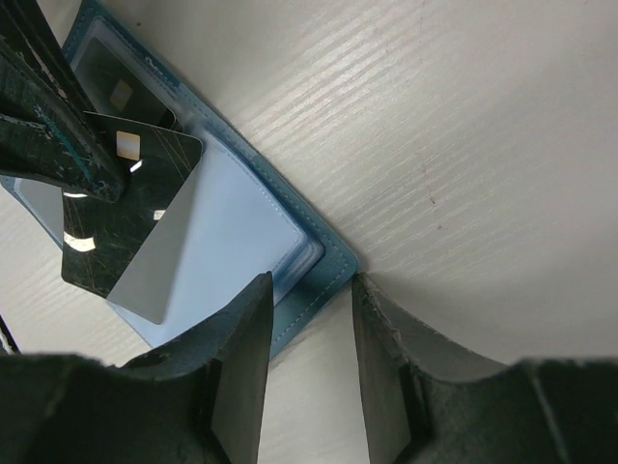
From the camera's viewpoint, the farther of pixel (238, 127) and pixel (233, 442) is pixel (238, 127).
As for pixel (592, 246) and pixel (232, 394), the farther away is pixel (592, 246).
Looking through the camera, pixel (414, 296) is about 146 millimetres away.
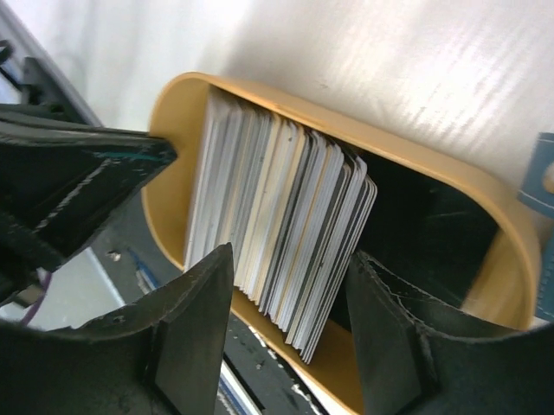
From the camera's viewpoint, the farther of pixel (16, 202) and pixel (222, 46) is pixel (222, 46).
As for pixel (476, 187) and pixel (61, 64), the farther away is pixel (61, 64).
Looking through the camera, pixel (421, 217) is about 158 millimetres away.
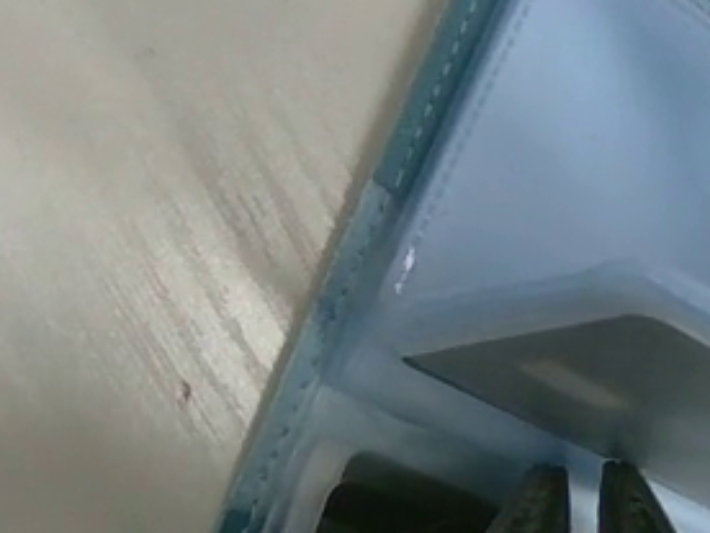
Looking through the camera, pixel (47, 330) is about 133 millimetres away.
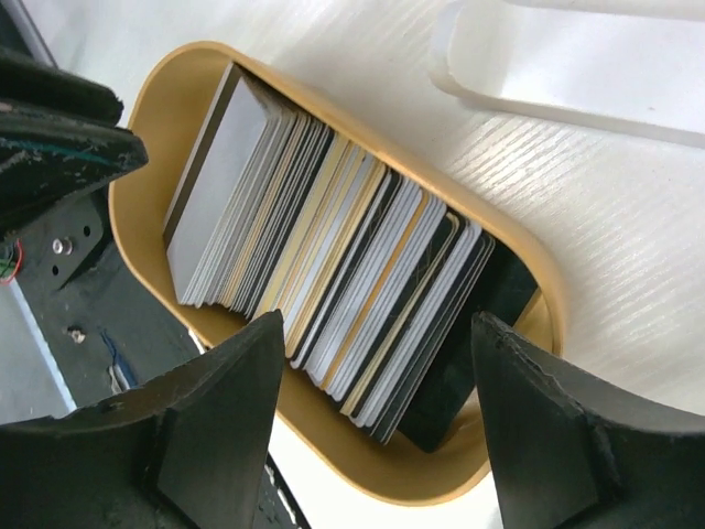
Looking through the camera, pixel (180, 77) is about 194 millimetres away.
